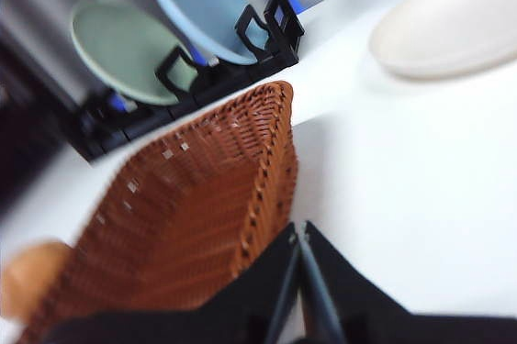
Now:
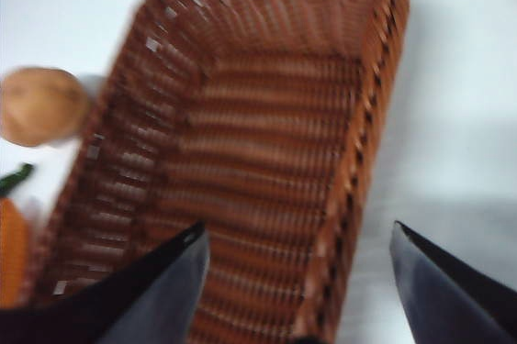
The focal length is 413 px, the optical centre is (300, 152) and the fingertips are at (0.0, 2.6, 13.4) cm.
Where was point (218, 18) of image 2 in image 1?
[180, 162]
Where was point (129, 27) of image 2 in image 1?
[114, 176]
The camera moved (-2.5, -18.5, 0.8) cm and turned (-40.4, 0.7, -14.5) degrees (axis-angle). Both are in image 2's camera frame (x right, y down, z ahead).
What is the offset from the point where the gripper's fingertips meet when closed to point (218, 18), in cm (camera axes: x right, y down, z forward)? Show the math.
In image 1: (180, 162)
Lens distortion: small
Without the rotation = (180, 162) rotated by (40.4, -0.7, 14.5) degrees = (183, -228)
Shift in y = -228 − 18 = -246 px
Pixels from centre = -228 − 152 = -380 px
Depth = (focal length × move down − pixels from centre × move ahead) / shift = (413 × (-18.5) − (-380) × 0.8) / (-246) = (-7640.5 − (-304)) / (-246) = -7336.5 / (-246) = 29.8 cm
Right of the camera = (x − centre x) × depth / focal length = (218 − 300) × 29.8 / 413 = -5.9 cm
Down from the camera = (y − centre y) × depth / focal length = (18 − 152) × 29.8 / 413 = -9.7 cm
From the fingertips = (right, down, depth) − fingertips = (-5.9, -9.7, 29.8) − (0.0, 2.6, 13.4) = (-5.9, -12.3, 16.4) cm
Would the fingertips close on that exact spot? no
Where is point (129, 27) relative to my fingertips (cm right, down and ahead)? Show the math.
In image 1: (114, 176)
Lens distortion: small
Without the rotation = (114, 176) rotated by (40.4, -0.7, 14.5) degrees = (95, -231)
Shift in y = -231 − 27 = -258 px
Pixels from centre = -231 − 152 = -383 px
Depth = (focal length × move down − pixels from centre × move ahead) / shift = (413 × (-18.5) − (-383) × 0.8) / (-258) = (-7640.5 − (-306.4)) / (-258) = -7334.1 / (-258) = 28.4 cm
Right of the camera = (x − centre x) × depth / focal length = (129 − 300) × 28.4 / 413 = -11.8 cm
Down from the camera = (y − centre y) × depth / focal length = (27 − 152) × 28.4 / 413 = -8.6 cm
From the fingertips = (right, down, depth) − fingertips = (-11.8, -8.6, 28.4) − (0.0, 2.6, 13.4) = (-11.8, -11.2, 15.0) cm
Would the fingertips close on that exact spot? no
